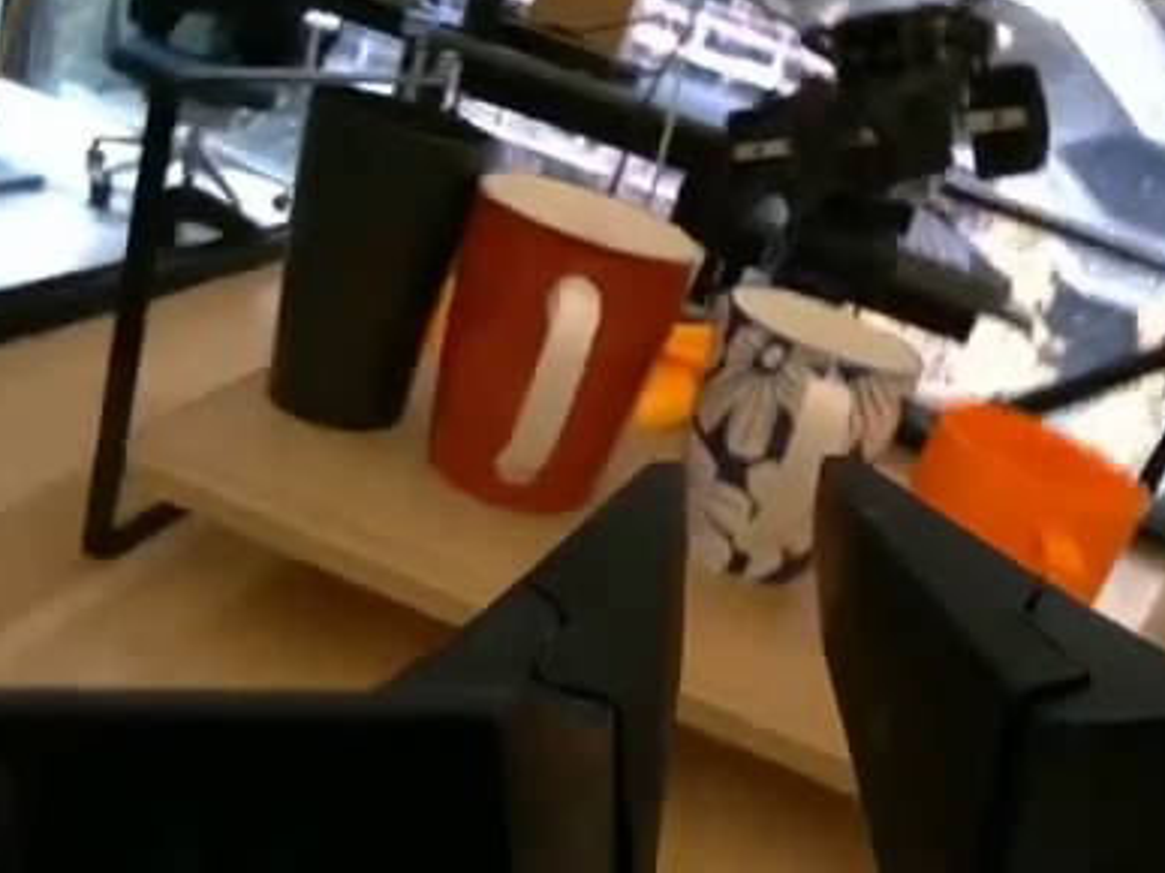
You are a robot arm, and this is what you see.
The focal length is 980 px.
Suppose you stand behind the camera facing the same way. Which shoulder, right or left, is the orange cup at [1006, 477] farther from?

Left.

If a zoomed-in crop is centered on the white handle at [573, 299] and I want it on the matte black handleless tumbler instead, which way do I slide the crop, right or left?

Left.

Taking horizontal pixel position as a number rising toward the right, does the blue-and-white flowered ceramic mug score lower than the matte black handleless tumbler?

No.

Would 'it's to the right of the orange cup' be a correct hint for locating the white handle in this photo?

No.

